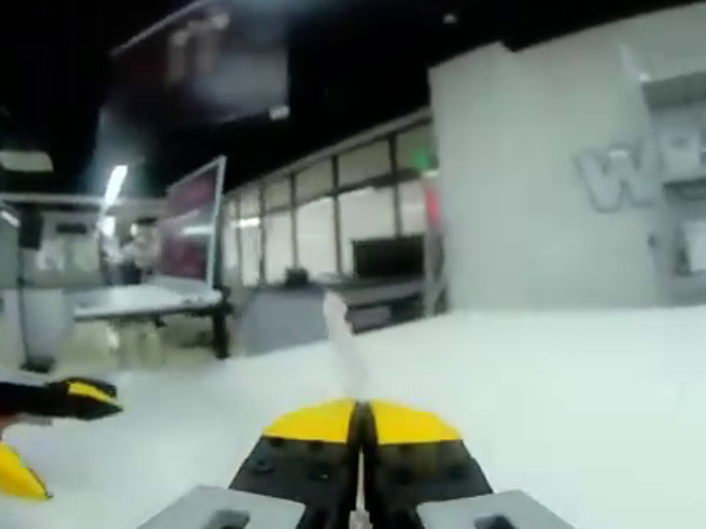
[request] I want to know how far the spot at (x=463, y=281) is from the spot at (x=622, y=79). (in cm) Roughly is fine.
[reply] That's roughly 210cm.
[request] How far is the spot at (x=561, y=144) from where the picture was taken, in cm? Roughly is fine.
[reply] Estimated at 241cm.
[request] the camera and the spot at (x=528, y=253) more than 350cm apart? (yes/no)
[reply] No.
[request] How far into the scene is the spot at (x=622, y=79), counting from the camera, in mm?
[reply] 1985mm.
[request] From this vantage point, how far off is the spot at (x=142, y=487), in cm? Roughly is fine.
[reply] 24cm or so.
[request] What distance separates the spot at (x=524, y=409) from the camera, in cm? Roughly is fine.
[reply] Somewhere near 38cm.
